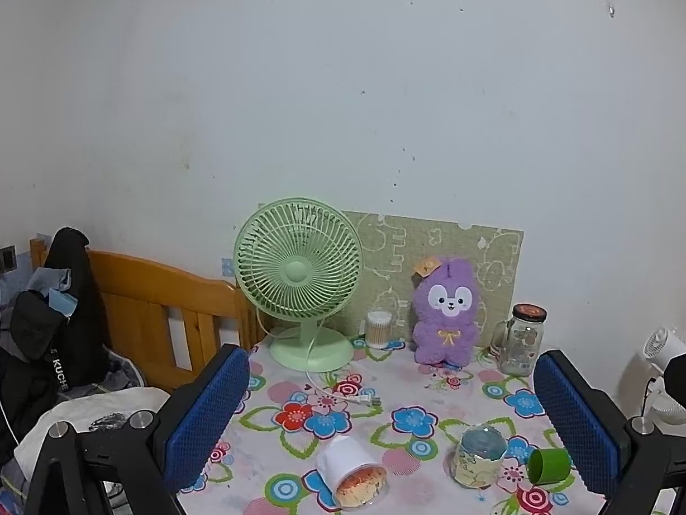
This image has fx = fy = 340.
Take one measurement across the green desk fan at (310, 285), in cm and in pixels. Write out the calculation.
Actual size ~ 21.0 cm
Opposite edges: (235, 277), (355, 290)
Size in pixels = sqrt((355 - 235)**2 + (290 - 277)**2) = 121 px
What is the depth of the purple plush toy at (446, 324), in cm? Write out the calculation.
Actual size ~ 22.0 cm
Opposite edges: (446, 259), (446, 362)
Size in pixels = 362 - 259 = 103 px
Depth = focal length * actual size / size in pixels = 340 * 22.0 / 103 = 72.6 cm
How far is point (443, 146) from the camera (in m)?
0.71
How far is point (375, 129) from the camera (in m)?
0.70
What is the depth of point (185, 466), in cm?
6.0
